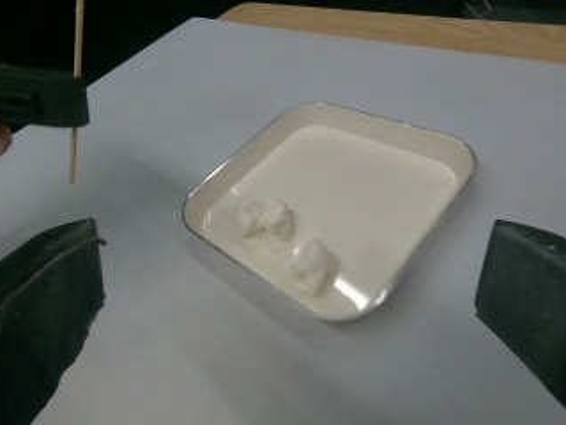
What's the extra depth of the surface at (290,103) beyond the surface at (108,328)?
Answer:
~12.1 cm
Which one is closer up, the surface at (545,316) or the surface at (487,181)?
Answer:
The surface at (545,316)
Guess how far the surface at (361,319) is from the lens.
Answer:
~20.4 cm
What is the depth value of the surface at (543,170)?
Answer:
~24.3 cm
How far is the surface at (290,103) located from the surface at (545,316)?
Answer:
~30.4 cm
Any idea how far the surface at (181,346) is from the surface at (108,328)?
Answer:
~5.4 cm
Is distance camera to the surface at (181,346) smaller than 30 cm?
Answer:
Yes
